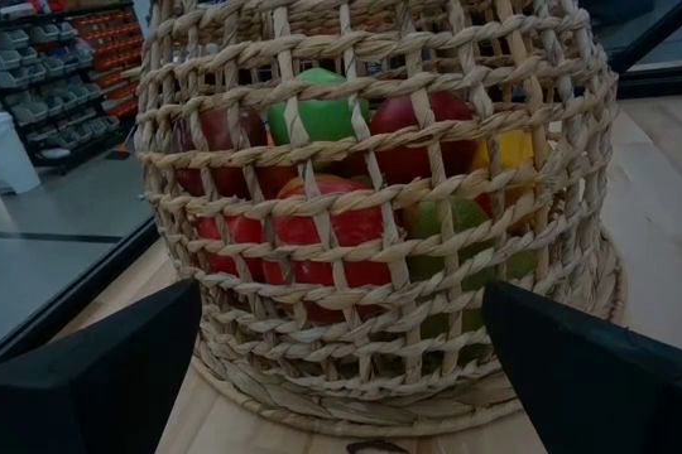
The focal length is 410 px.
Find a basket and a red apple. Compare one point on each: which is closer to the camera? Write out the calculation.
Basket: at (342, 346), depth ≈ 20.5 cm
Red apple: at (402, 162), depth ≈ 17.8 cm
Depths: 17.8 < 20.5
Closer to the camera: red apple
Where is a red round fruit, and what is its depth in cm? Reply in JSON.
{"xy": [244, 227], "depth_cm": 20.5}
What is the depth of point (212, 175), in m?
0.203
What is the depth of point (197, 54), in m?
0.198
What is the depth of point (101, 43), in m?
4.542
